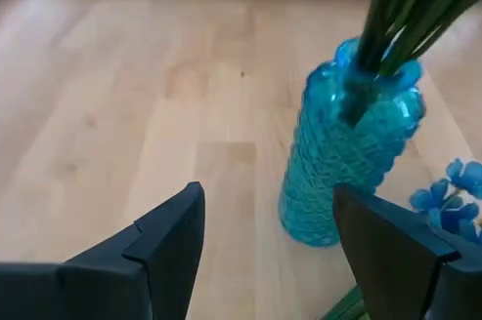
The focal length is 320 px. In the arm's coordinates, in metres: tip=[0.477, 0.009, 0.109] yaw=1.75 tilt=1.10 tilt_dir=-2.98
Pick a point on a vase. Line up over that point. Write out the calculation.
Vase: at (347, 144)
Where the gripper would land: (252, 306)
Gap right in the picture ≈ 0.037 m
Gap up in the picture ≈ 0.036 m
Picture right, in the arm's axes = (cos(yaw), sin(yaw)) = (cos(1.75), sin(1.75)) = (-0.178, 0.984)
Picture up, in the arm's axes = (-sin(yaw), cos(yaw)) = (-0.984, -0.178)
Move = gap right × picture right + gap up × picture up = 0.037 × (-0.178, 0.984) + 0.036 × (-0.984, -0.178) = (-0.042, 0.030) m
Target = tip + move = (0.477, 0.009) + (-0.042, 0.030) = (0.435, 0.039) m
Length of the move = √((-0.042)² + 0.030²) = 0.052 m
Lined up before moving (within 0.02 m)? 0.052 ≥ 0.02, so no
